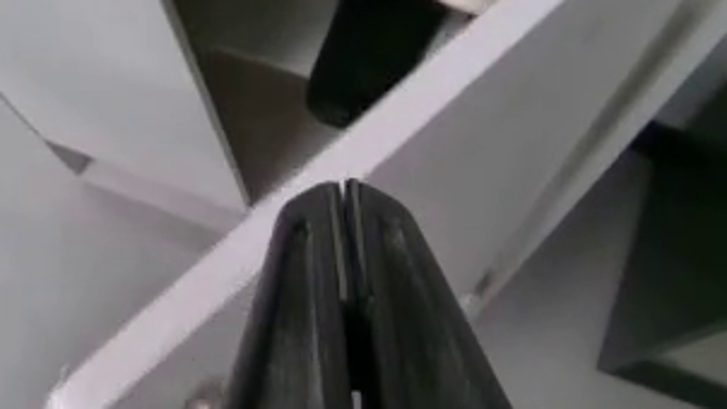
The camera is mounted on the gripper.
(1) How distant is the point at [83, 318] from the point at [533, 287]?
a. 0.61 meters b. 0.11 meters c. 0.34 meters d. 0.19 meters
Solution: a.
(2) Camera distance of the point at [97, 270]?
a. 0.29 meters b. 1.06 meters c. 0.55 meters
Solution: b.
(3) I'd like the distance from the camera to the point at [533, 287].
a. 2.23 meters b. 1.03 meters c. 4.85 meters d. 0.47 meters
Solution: b.
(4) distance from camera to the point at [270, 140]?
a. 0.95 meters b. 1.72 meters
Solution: a.
